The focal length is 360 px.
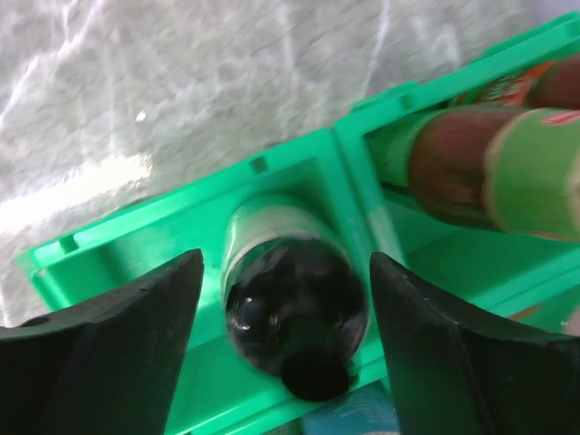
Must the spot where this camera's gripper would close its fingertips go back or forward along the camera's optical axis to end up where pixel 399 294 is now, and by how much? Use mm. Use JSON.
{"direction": "back", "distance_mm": 44}

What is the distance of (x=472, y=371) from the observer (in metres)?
0.06

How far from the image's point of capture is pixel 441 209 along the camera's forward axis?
0.15m

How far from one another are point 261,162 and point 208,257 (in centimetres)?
10.7

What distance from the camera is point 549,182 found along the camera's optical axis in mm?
95

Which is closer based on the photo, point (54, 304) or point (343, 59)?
point (54, 304)

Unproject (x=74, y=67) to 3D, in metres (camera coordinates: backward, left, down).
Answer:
(-0.208, 0.131, -0.087)

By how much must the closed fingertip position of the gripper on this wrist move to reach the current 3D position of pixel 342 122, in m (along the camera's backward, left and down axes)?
(-0.008, -0.025, -0.059)

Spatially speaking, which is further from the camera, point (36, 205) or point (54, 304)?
point (36, 205)

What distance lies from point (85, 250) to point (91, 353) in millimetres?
96

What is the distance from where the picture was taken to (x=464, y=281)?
199 mm

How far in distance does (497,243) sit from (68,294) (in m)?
0.25

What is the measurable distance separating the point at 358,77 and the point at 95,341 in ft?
0.70

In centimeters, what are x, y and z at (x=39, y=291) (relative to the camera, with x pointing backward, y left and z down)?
(-19.5, 14.3, 4.2)

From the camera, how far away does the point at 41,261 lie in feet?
0.50

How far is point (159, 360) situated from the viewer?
0.11 m

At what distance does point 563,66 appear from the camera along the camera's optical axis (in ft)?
0.50

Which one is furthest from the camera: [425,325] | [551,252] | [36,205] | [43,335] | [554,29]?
[36,205]

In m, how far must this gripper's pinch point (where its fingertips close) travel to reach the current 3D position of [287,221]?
0.02

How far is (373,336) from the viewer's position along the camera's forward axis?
0.18 meters

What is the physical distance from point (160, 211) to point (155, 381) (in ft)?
0.24

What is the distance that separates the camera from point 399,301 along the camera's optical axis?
0.10 metres

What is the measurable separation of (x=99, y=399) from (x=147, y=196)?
17.0 cm

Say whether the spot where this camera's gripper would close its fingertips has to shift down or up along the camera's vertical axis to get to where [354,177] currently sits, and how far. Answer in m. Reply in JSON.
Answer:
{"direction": "up", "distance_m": 0.036}

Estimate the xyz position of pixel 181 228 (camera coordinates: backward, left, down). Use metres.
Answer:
(-0.233, 0.075, 0.009)

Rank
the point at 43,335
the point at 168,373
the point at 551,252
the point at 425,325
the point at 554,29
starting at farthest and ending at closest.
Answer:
the point at 551,252
the point at 554,29
the point at 168,373
the point at 425,325
the point at 43,335

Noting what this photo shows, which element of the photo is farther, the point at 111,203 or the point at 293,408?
the point at 111,203
